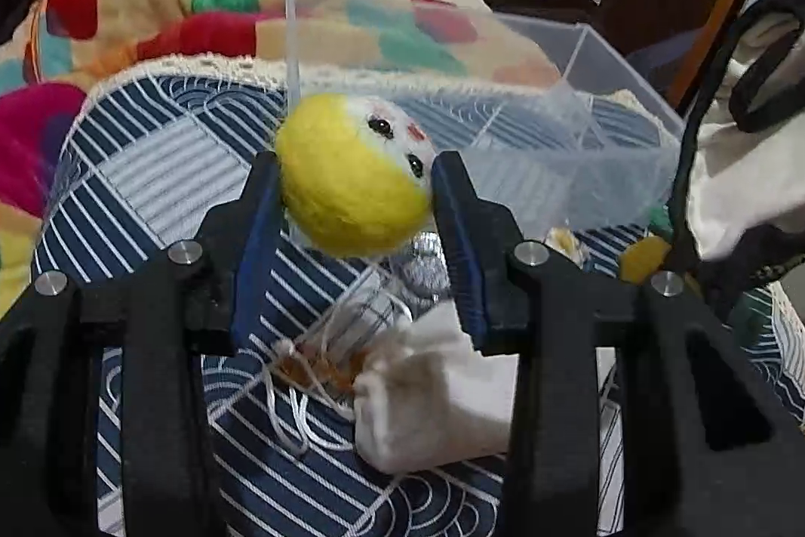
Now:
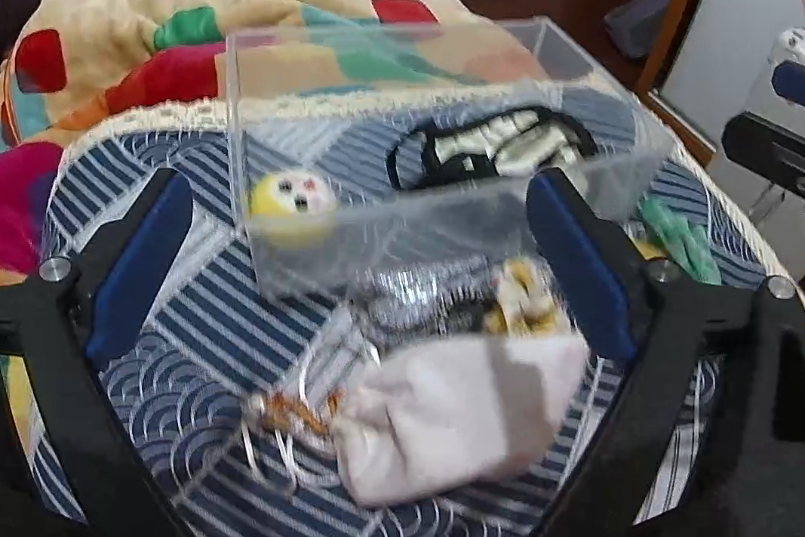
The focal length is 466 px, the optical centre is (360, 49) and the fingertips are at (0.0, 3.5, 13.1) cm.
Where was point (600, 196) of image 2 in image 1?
[622, 195]
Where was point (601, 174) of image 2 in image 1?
[625, 172]
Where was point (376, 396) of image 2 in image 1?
[408, 354]
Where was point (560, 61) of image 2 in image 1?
[598, 68]
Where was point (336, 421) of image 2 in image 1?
[361, 378]
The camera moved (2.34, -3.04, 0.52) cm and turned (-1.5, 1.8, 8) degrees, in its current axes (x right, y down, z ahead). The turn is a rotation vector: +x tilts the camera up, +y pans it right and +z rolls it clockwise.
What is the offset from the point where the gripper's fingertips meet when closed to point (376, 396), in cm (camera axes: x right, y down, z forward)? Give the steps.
In image 1: (408, 354)
Lens distortion: too large to triangulate
Estimated depth ≈ 13.8 cm
Right of the camera ≈ 0.6 cm
Down from the camera ≈ 12.9 cm
From the fingertips = (right, down, depth) − fingertips = (0.6, 12.9, 13.8) − (0.0, 3.5, 13.1) = (0.6, 9.4, 0.7) cm
Would closing now pinch that exact spot? no
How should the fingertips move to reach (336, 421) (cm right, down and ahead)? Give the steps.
In image 1: (361, 378)
Lens distortion: too large to triangulate
Estimated depth ≈ 14.4 cm
Right of the camera ≈ -1.0 cm
Down from the camera ≈ 15.1 cm
From the fingertips = (right, down, depth) − fingertips = (-1.0, 15.1, 14.4) − (0.0, 3.5, 13.1) = (-1.0, 11.6, 1.3) cm
Would closing now pinch that exact spot? no
